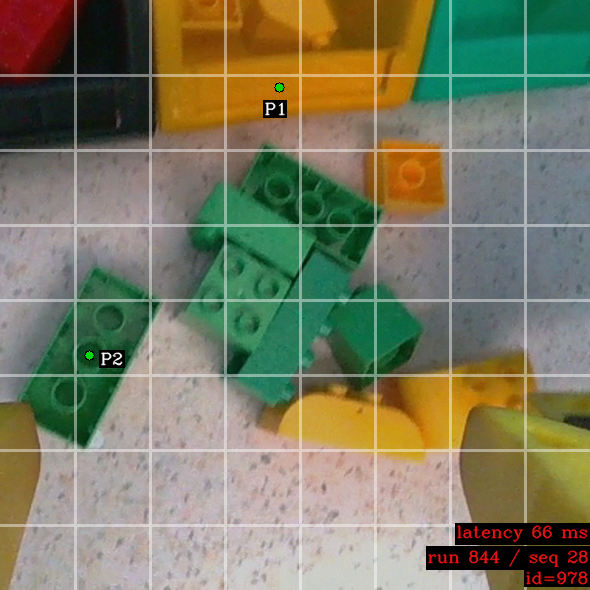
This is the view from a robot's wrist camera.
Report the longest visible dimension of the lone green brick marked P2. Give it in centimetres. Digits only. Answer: 6.4
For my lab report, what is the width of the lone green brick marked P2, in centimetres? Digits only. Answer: 3.2
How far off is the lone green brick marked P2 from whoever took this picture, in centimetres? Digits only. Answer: 23.9
